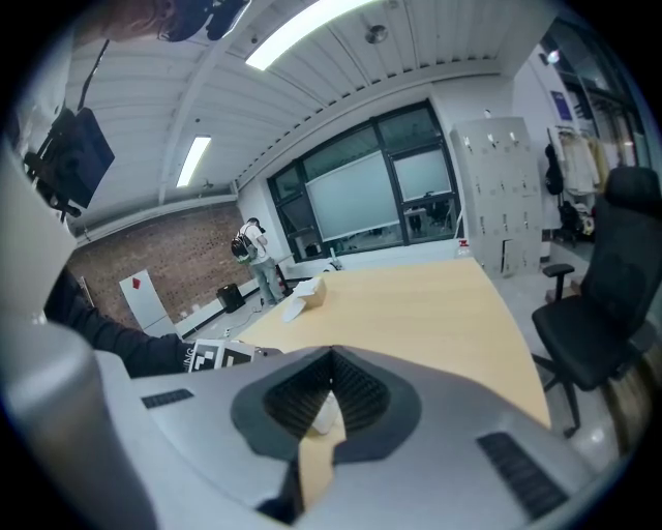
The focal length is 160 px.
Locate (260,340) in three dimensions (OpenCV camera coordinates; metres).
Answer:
(-0.297, 0.290, 0.579)

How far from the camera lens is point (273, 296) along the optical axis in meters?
2.671

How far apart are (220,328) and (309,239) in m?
2.643

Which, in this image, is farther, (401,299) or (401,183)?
(401,183)

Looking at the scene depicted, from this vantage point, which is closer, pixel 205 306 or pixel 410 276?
pixel 410 276

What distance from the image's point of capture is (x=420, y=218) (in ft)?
7.659

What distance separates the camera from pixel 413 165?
1996mm

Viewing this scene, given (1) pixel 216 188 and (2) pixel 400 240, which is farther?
(1) pixel 216 188

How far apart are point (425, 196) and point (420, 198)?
88 mm

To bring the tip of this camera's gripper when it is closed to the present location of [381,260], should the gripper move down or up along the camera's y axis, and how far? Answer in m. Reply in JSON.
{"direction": "up", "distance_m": 0.218}

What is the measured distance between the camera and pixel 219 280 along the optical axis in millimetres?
3249

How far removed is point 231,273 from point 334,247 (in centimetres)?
263.8

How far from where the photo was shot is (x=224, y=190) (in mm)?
3268

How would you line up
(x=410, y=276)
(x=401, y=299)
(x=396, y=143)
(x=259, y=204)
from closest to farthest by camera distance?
(x=401, y=299) → (x=410, y=276) → (x=396, y=143) → (x=259, y=204)

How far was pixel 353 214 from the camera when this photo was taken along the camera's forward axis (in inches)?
110.79

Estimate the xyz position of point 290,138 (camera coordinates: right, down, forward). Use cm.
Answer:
(-75.4, -234.4, 225.6)

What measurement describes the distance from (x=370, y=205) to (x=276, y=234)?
2.184m

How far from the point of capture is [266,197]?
3.257 meters

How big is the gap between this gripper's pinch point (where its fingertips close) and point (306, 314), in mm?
595

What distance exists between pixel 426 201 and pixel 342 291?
2278 millimetres

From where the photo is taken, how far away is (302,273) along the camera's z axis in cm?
360.5

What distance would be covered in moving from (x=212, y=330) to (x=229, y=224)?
2596mm

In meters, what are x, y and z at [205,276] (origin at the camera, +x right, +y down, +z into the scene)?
(-2.872, 0.166, 2.965)

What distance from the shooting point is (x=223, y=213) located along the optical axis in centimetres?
339.1

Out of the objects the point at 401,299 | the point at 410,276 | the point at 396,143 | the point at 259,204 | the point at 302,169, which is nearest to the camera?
the point at 401,299

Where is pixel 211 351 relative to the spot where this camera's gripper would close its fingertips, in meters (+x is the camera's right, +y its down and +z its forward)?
(-0.149, 0.052, 0.052)

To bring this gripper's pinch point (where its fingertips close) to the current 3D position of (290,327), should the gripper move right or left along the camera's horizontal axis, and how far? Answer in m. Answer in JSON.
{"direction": "left", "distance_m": 0.168}
